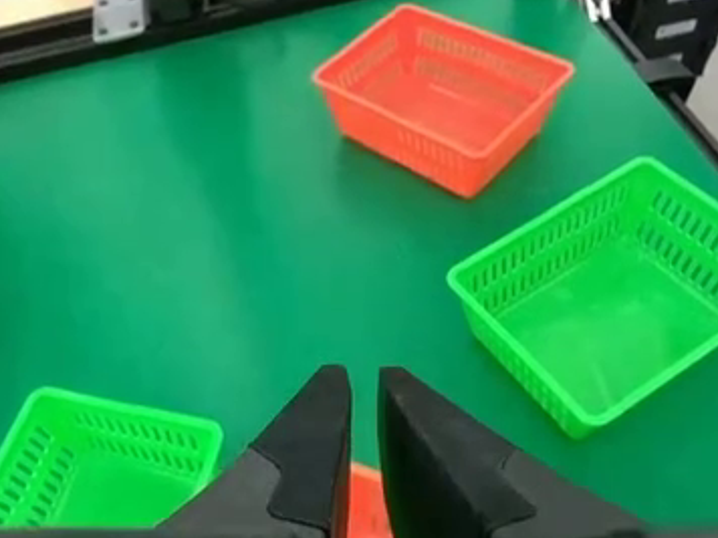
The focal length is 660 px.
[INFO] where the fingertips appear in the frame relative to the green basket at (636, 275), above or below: Below
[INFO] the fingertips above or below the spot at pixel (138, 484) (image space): Above
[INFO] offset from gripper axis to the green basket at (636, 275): Right by 20.0 centimetres, then down by 7.7 centimetres
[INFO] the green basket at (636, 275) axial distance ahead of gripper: 29.6 centimetres
